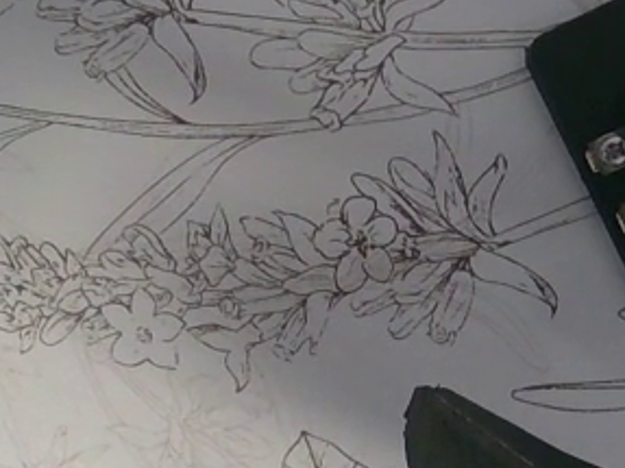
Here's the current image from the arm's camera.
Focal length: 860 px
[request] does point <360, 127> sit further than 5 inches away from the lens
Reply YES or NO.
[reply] YES
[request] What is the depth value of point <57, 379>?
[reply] 8.3 inches
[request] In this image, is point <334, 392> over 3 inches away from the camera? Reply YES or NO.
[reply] YES
